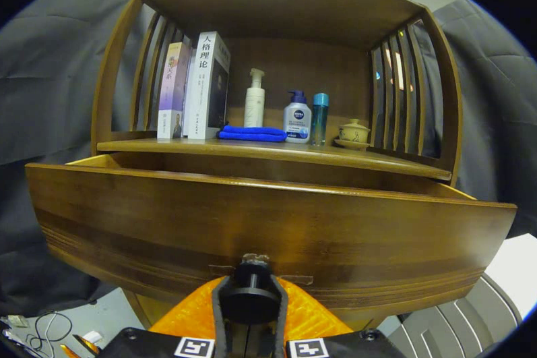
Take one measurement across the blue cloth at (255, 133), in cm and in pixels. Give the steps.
Actual size: about 13.1 cm
Endpoints: (220, 131), (286, 135)
Size in the image = sqrt((286 - 220)^2 + (135 - 131)^2) = 66 px
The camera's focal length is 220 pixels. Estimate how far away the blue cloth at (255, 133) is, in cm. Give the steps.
Depth = focal length * actual size / size in the image = 220 * 13.1 / 66 = 43.7 cm
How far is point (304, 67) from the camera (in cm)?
51.4
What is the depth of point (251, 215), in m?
0.14
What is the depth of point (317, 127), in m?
0.47
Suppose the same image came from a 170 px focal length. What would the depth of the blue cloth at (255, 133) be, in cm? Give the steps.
Depth = focal length * actual size / size in the image = 170 * 13.1 / 66 = 33.7 cm
